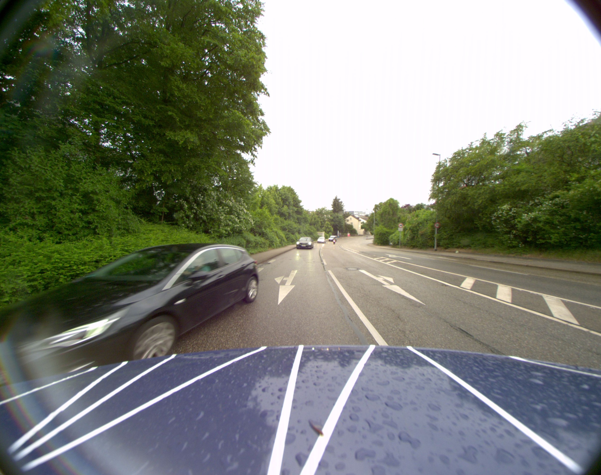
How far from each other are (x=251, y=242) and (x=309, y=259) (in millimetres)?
4743

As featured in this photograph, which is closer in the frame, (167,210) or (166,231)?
(166,231)

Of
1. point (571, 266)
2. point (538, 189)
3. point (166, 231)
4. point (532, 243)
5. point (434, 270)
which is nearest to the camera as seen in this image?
point (166, 231)

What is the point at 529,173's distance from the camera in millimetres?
14460

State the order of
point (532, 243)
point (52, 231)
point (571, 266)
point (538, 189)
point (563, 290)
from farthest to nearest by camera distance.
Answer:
1. point (532, 243)
2. point (538, 189)
3. point (571, 266)
4. point (563, 290)
5. point (52, 231)

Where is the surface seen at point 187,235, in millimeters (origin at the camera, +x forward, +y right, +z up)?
(10360, -5618, 194)

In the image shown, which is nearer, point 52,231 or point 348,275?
point 52,231

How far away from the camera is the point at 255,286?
5.28 m

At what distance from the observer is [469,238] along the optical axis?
1916 centimetres

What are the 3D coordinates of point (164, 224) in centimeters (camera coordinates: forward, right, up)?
(1207, -783, 89)

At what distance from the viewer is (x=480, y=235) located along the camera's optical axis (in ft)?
59.6

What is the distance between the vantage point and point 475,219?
1793cm

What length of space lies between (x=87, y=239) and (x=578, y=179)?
21198 millimetres

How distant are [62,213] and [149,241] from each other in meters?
2.41

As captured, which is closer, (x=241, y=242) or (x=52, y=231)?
(x=52, y=231)

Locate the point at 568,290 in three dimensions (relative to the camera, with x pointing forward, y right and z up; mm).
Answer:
(6680, 8455, -1586)

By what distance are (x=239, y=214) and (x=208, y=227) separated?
326 cm

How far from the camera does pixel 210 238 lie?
1155 cm

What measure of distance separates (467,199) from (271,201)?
28.4 m

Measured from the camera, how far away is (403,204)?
187ft

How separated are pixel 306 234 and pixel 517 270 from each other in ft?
147

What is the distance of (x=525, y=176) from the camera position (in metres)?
13.1

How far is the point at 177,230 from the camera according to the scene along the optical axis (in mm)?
10781
